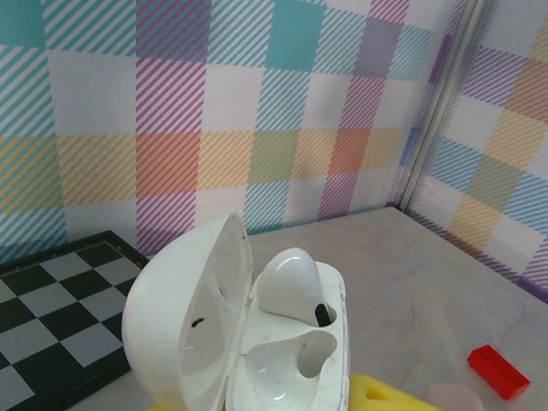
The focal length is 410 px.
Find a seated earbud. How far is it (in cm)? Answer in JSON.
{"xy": [288, 283], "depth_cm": 7.8}
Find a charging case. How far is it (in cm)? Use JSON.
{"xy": [204, 349], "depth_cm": 6.6}
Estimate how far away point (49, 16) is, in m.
0.386
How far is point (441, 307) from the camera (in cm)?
60.4
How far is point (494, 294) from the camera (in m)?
0.668
